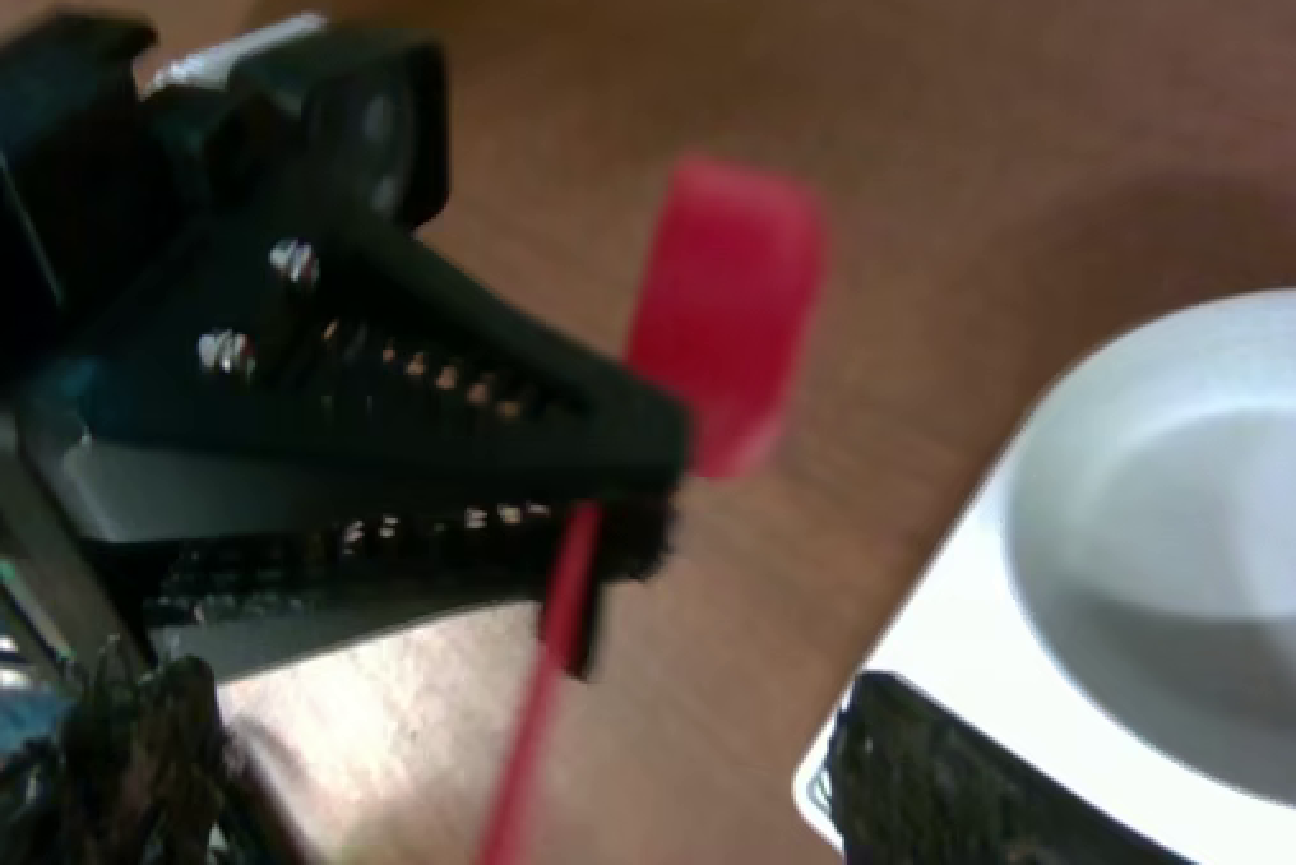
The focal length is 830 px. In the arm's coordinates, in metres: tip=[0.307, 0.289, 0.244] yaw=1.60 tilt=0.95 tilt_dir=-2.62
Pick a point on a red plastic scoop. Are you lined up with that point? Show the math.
Red plastic scoop: pixel (736, 261)
Spot straight below the gripper: (934, 721)
Error right in the image ≈ 0.022 m (measured in the arm's xy plane; from this camera angle, the point appears left of the landing spot)
Error up in the image ≈ 0.060 m
Image right, in the arm's axes = (cos(yaw), sin(yaw)) = (cos(1.60), sin(1.60)) = (-0.029, 1.000)
Image up, in the arm's axes = (-sin(yaw), cos(yaw)) = (-1.000, -0.029)
Move = error right × image right + error up × image up = 0.022 × (-0.029, 1.000) + 0.060 × (-1.000, -0.029) = (-0.061, 0.020) m
New position = tip + move = (0.307, 0.289) + (-0.061, 0.020) = (0.246, 0.309) m
Distance to move = √((-0.061)² + 0.020²) = 0.064 m
Lined up (within 0.02 m)? 0.064 ≥ 0.02, so no
